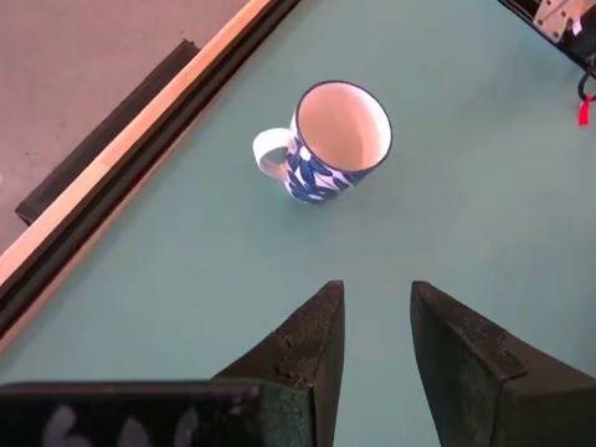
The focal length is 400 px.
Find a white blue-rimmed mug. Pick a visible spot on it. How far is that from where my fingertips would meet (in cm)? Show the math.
Where the fingertips would meet: pixel (379, 297), depth ~ 11.0 cm
White blue-rimmed mug: pixel (334, 143), depth ~ 32.6 cm
Forward = object depth - fingertip depth = 32.6 - 11.0 = 21.6 cm
Right of the fingertips ~ -1.6 cm
Down from the fingertips ~ -8.7 cm
Distance = sqrt(forward**2 + right**2 + down**2) = sqrt(21.6**2 + (-1.6)**2 + (-8.7)**2) = 23.3 cm
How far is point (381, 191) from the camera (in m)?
0.451
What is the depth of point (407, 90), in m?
0.504
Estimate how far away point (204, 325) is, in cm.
35.2
